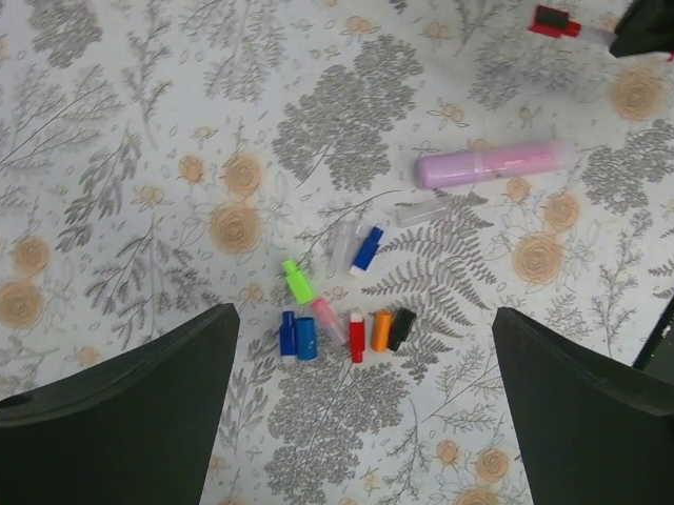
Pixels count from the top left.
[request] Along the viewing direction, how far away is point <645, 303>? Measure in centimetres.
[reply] 34.3 cm.
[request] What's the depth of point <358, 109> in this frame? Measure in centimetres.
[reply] 34.4 cm.
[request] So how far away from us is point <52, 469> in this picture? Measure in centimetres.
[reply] 6.6 cm.
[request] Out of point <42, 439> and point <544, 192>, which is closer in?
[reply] Point <42, 439>.
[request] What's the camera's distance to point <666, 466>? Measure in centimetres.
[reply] 5.9 cm.
